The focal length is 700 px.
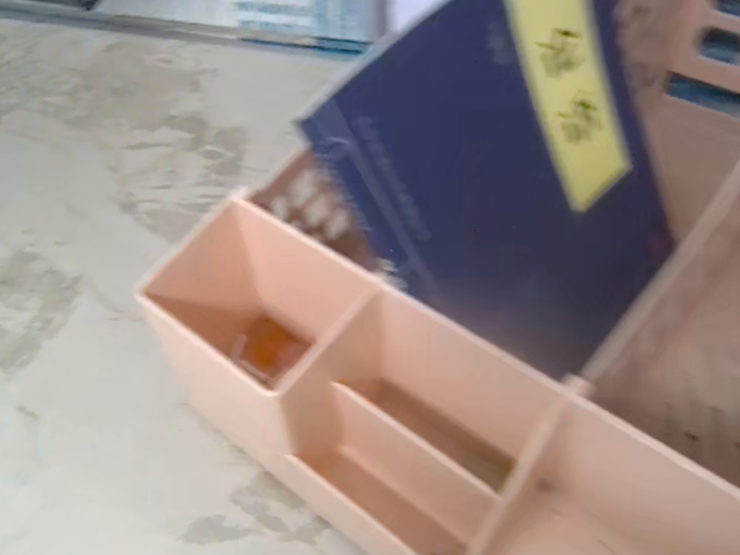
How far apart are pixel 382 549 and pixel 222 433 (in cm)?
11.0

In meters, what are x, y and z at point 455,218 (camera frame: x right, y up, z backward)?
(0.030, 0.019, -0.291)

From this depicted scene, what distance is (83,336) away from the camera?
39.7 centimetres

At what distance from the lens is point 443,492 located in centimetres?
28.0

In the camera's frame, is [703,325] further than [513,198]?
Yes

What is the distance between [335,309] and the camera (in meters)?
0.32

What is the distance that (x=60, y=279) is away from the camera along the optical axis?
16.78 inches

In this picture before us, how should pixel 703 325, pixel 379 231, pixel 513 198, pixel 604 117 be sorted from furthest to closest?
pixel 703 325 > pixel 604 117 > pixel 513 198 > pixel 379 231

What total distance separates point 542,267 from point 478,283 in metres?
0.04

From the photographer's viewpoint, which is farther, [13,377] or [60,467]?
[13,377]

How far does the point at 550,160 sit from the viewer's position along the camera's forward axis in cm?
31.5

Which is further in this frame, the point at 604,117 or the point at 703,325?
the point at 703,325

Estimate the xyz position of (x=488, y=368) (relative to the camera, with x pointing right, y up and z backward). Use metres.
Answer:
(0.041, -0.032, -0.268)

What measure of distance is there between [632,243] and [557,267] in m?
0.05

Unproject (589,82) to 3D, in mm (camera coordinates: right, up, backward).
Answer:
(82, 68, -318)

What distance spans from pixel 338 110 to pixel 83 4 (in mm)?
297

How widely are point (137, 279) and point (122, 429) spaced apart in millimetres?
101

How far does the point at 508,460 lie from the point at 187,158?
0.986ft

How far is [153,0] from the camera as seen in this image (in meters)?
0.59

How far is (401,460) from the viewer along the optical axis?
0.954ft

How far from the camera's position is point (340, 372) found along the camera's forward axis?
0.945ft

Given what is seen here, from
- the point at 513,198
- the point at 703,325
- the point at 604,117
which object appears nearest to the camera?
the point at 513,198

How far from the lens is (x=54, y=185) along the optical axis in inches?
18.93
